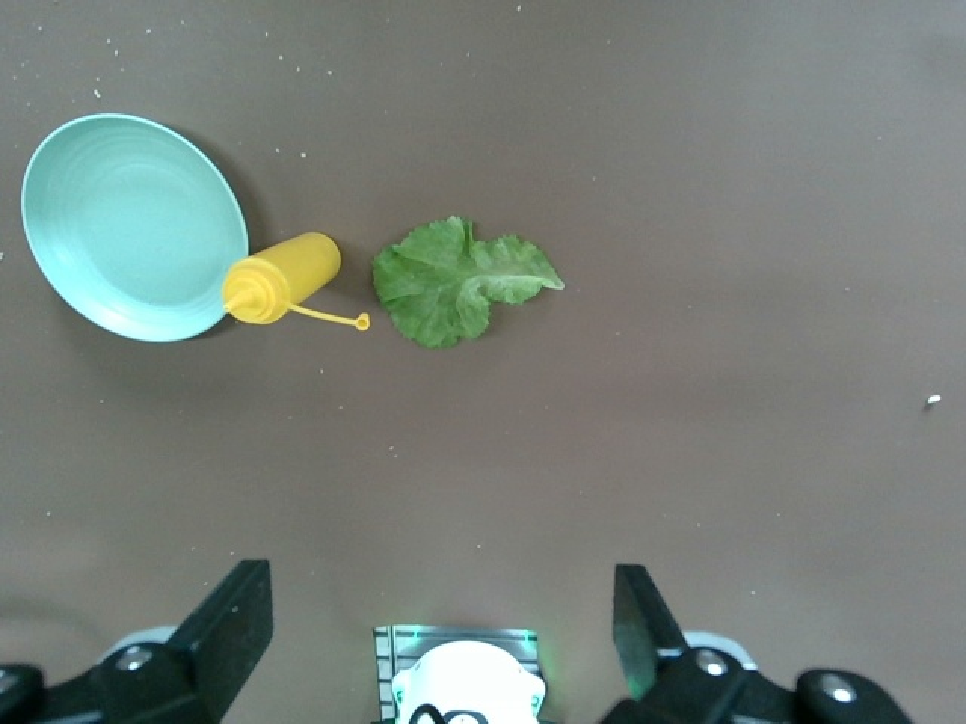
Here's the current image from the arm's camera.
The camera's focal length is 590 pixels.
(1) What direction should the gripper shift laterally to get farther from the yellow squeeze bottle?
Solution: Right.
(2) Which way across the photo must the lettuce be dragged so that it reaches the yellow squeeze bottle? Answer right or left.
Solution: Left.
